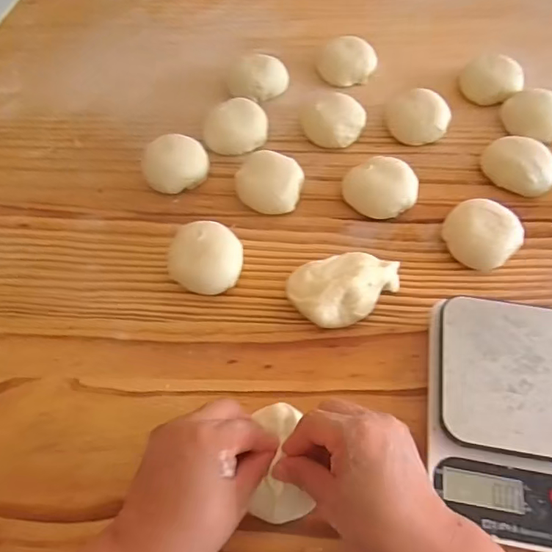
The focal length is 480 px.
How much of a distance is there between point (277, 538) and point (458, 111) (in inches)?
17.93

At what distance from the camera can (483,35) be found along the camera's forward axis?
1.961 feet

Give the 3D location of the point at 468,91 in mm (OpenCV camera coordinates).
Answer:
(214, -205, 535)

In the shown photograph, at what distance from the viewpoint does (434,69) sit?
0.563 metres

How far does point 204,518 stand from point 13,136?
1.530 ft

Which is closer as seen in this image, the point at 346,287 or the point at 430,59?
the point at 346,287

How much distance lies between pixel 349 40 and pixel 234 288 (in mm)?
328

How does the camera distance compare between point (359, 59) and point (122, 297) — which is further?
point (359, 59)

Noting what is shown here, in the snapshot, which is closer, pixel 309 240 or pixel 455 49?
pixel 309 240

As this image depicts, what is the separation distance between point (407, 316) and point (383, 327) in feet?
0.076

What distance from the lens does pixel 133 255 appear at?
1.506 feet

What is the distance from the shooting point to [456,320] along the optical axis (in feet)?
1.243

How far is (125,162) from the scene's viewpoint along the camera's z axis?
1.686ft

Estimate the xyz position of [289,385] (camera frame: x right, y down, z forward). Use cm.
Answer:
(1.1, 8.9, 39.2)

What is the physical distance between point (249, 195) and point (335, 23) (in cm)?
31.6

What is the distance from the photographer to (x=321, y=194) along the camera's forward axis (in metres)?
0.485

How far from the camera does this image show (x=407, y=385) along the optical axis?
0.393 meters

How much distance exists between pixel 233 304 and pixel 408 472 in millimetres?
206

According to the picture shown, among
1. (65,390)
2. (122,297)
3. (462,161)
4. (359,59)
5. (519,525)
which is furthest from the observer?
(359,59)

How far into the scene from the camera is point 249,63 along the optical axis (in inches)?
21.26

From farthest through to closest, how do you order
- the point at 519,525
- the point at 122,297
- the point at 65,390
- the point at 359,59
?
1. the point at 359,59
2. the point at 122,297
3. the point at 65,390
4. the point at 519,525

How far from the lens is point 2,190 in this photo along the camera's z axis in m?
0.502

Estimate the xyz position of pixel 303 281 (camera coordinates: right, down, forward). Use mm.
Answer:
(23, 5, 409)
